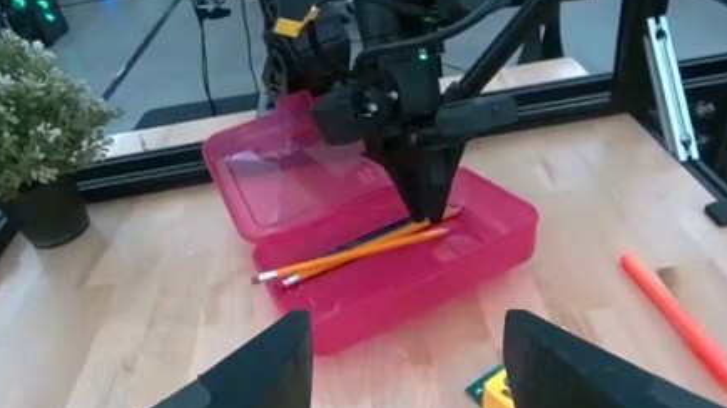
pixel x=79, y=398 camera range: 40 centimetres
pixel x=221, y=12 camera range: 110 centimetres
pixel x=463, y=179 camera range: 51 centimetres
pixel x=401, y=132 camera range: 40 centimetres
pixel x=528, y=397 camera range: 9 centimetres
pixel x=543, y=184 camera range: 54 centimetres
